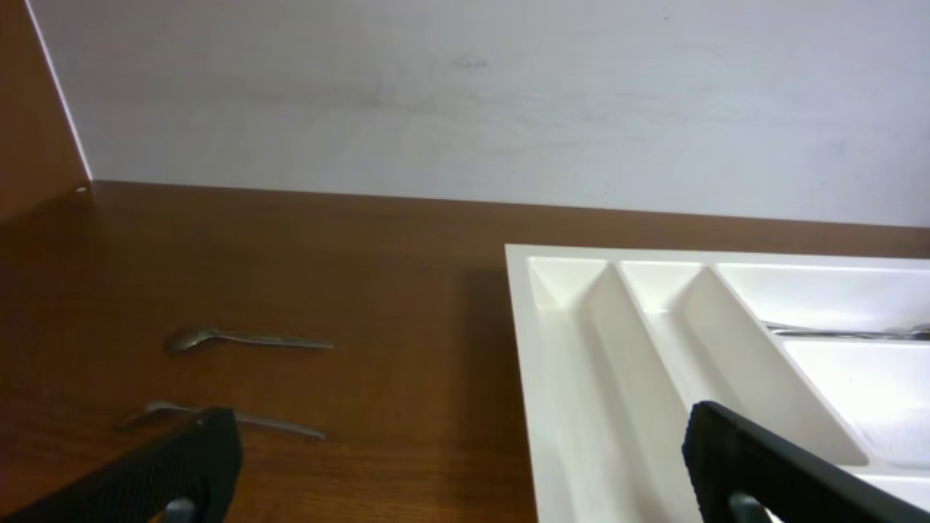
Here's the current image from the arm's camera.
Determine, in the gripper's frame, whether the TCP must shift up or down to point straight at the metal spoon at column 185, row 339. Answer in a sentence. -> In the gripper's frame, pointing straight at the metal spoon at column 185, row 339 requires the gripper to move down.
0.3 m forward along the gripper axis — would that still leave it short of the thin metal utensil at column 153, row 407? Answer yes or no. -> no
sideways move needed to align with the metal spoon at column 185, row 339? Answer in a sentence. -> The TCP must translate sideways to align with the metal spoon at column 185, row 339, by 0.222 m left.
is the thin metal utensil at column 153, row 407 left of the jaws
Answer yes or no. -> yes
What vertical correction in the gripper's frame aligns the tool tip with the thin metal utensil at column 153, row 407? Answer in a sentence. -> The gripper's vertical error to the thin metal utensil at column 153, row 407, expressed in its own frame, is 0.150 m down.
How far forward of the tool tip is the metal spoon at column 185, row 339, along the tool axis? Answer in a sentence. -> The along-axis distance from the fingertips to the metal spoon at column 185, row 339 works out to 0.233 m.
